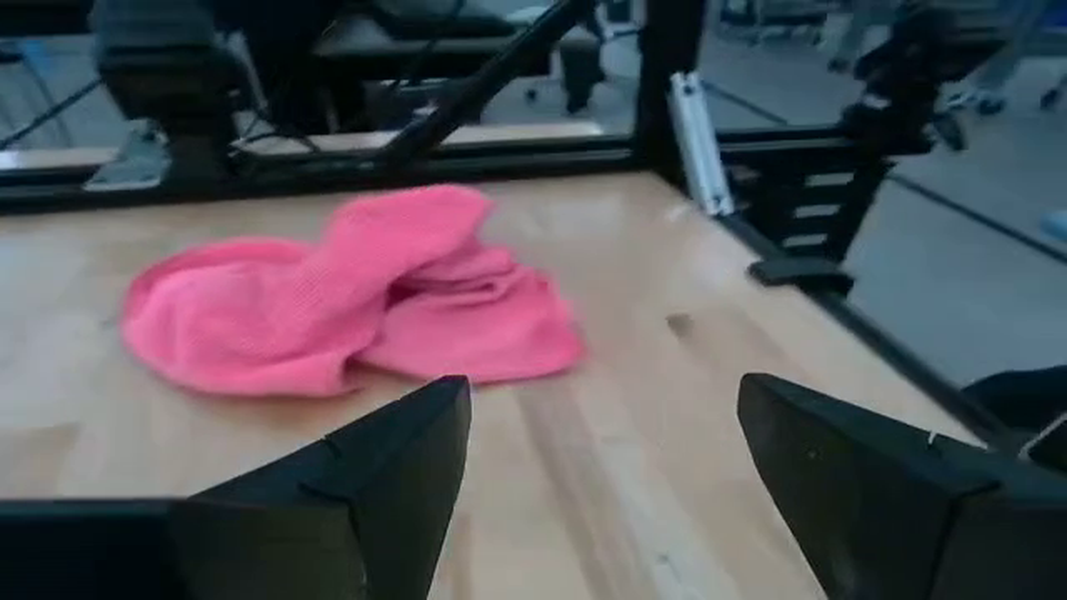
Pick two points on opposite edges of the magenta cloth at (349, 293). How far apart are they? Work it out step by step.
Physical size ~ 24.4 cm
Endpoints: (124, 313), (547, 276)
Size in the image = sqrt((547 - 124)**2 + (313 - 276)**2) = 425 px
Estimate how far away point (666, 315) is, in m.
0.317
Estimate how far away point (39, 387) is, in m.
0.272
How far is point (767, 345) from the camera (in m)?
0.296
